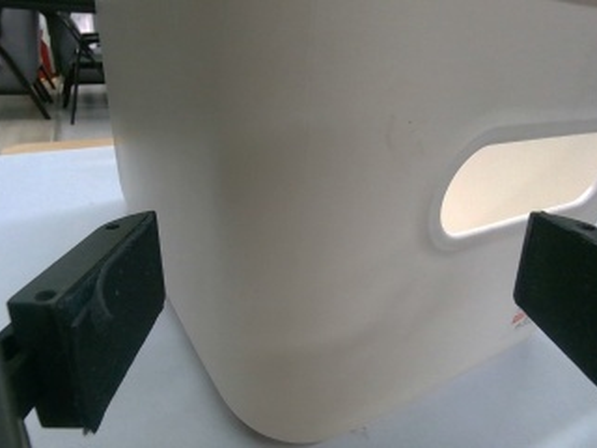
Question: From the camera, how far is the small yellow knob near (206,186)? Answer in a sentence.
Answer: I can't spot any small yellow knob.

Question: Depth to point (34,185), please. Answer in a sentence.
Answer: That's 34.4 centimeters.

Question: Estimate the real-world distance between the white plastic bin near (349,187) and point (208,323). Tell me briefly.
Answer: Approximately 8.2 centimeters.

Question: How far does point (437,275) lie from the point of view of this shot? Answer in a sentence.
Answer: I'd estimate 13.8 centimeters.

